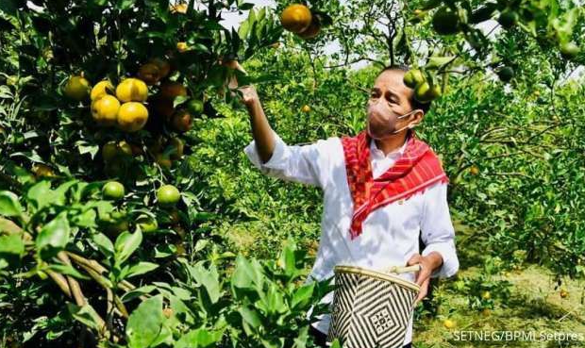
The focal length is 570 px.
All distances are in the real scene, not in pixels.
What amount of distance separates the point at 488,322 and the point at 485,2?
433 cm

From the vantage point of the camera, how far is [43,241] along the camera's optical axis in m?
0.66

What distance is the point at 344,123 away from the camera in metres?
3.68

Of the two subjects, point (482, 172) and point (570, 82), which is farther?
point (570, 82)

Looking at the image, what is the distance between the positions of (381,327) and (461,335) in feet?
10.1

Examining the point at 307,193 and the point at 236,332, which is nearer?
the point at 236,332

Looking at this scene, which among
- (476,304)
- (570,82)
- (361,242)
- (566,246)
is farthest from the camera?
(570,82)

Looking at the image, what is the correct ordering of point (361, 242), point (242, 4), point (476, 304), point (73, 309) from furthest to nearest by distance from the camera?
point (476, 304) > point (361, 242) > point (242, 4) > point (73, 309)

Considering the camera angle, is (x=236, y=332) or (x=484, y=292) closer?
(x=236, y=332)

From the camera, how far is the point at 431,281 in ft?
12.5

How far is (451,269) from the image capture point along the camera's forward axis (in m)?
1.95

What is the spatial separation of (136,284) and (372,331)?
67 centimetres

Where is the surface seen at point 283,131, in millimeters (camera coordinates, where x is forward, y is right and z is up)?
(4204, -66, 311)

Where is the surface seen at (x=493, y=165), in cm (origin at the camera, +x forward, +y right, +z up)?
(340, 118, 5)

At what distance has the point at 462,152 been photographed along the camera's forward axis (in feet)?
10.2

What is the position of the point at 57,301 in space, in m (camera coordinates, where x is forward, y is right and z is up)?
(1.52, -0.62, -0.34)

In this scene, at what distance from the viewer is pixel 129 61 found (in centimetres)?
151

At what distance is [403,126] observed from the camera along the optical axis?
6.67 ft

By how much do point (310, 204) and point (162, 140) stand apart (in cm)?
227

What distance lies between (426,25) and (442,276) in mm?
2279

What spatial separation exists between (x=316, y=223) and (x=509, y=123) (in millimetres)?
1404

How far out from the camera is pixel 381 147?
2117mm

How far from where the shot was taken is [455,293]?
4409mm
